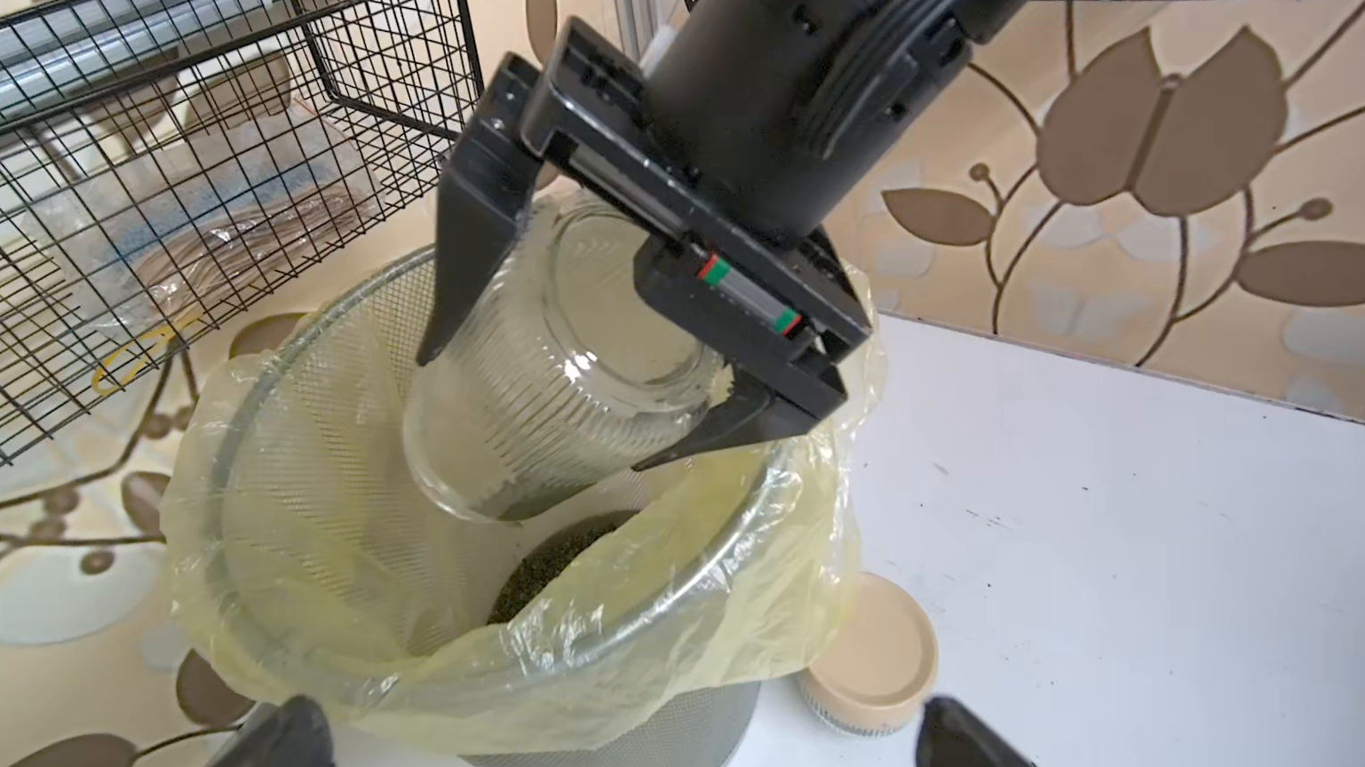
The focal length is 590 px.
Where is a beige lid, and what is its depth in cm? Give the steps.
Pixel: (866, 684)
Edges: (839, 725), (916, 602)
Apparent size = √((916 - 839)² + (725 - 602)²) = 145 px
True size ≈ 8.3 cm
Depth = focal length · true size / apparent size = 590 · 8.3 / 145 = 33.8 cm
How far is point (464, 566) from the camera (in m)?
0.427
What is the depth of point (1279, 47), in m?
0.409
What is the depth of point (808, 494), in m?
0.196
